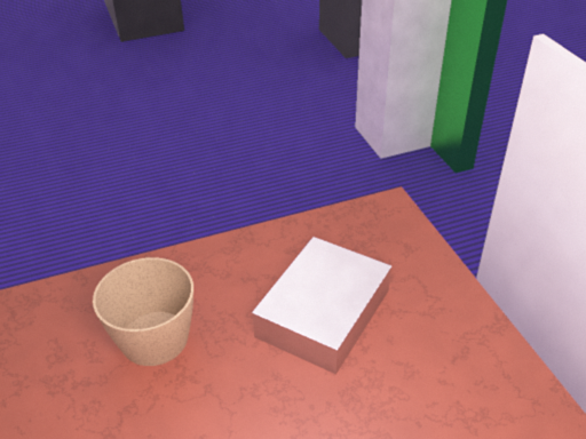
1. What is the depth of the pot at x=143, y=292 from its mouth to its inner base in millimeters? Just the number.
98
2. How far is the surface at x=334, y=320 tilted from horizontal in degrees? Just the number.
0
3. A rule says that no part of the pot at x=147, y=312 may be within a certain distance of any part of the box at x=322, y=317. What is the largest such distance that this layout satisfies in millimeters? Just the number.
87
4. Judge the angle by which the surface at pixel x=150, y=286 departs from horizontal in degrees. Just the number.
79
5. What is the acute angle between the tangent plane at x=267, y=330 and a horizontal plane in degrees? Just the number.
90
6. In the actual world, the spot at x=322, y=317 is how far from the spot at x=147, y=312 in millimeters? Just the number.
285
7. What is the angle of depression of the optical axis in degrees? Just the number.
41
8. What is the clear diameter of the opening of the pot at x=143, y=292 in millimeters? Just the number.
136
